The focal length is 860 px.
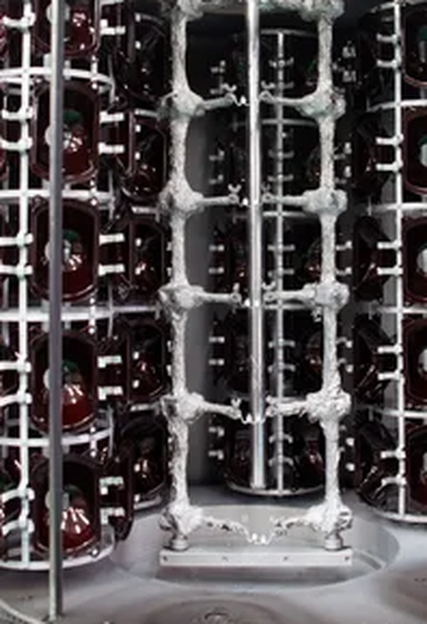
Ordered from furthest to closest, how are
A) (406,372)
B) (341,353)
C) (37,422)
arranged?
(341,353)
(406,372)
(37,422)

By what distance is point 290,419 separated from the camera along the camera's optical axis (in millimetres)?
2174

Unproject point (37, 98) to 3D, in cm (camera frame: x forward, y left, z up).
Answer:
(159, 33, 40)

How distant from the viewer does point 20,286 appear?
1.62 m

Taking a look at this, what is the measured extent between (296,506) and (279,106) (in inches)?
37.1

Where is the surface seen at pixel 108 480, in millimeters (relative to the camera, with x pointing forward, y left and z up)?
(1694, 198, -319)

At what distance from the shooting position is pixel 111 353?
1.72 metres

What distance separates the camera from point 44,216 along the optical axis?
1.60 m

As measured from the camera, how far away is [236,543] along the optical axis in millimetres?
1855

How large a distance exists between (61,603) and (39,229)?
0.65m

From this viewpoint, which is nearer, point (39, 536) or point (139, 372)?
point (39, 536)

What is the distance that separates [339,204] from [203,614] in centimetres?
82

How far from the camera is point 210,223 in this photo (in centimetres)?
237

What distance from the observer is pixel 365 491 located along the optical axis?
6.79ft

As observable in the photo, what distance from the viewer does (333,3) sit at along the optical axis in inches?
66.8

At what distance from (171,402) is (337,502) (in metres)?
0.39

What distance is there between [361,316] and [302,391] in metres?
0.25

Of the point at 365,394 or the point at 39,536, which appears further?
the point at 365,394

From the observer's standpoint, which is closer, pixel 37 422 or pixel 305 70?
pixel 37 422

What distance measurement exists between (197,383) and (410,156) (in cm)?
92

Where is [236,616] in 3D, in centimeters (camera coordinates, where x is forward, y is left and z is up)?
(151, -4, -51)

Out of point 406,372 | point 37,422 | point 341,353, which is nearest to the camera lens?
point 37,422

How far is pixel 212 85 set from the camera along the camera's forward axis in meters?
2.35
